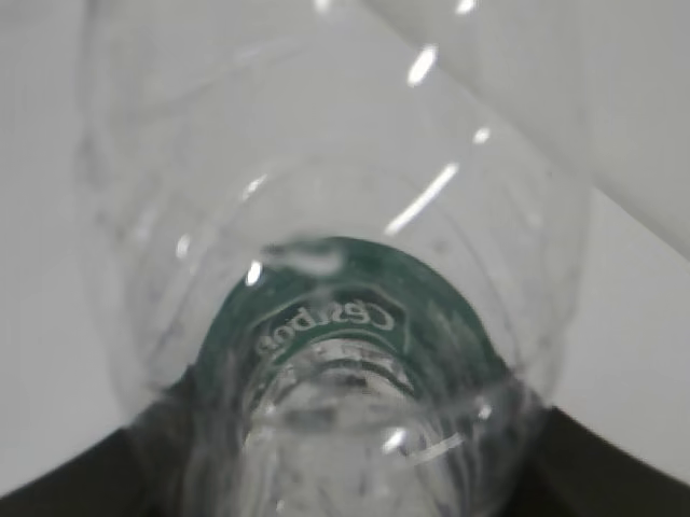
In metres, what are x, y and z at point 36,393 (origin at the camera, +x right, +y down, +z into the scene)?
(-0.138, 0.069, 0.237)

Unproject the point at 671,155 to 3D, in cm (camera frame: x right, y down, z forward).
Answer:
(23.8, -6.2, 39.2)

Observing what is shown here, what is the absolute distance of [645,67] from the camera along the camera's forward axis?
0.361m

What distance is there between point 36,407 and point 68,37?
9.62 inches

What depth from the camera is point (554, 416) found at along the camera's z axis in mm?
81

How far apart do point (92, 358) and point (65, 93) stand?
0.569 feet

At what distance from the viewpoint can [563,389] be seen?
0.347 m

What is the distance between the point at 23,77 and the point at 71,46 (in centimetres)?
4.1

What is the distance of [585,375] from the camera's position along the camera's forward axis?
36.1 cm

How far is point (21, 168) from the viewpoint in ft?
0.957

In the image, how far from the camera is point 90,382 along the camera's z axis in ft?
0.813

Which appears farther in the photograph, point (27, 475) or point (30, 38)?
point (30, 38)

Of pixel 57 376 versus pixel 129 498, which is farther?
pixel 57 376

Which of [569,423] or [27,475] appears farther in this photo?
[27,475]

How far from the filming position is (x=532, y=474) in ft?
0.228

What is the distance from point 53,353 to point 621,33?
38.7cm

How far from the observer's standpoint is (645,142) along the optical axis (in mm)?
395
